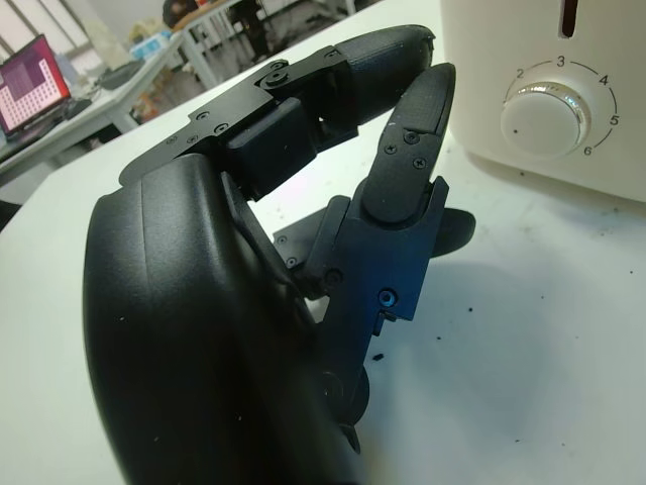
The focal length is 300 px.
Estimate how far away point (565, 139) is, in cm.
10.2
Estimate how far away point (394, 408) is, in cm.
10.6
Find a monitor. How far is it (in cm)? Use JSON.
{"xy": [32, 83], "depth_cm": 87.5}
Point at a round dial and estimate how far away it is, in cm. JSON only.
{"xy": [546, 120], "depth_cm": 10.3}
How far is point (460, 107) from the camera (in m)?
0.147
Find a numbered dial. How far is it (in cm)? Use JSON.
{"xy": [559, 105], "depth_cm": 9.7}
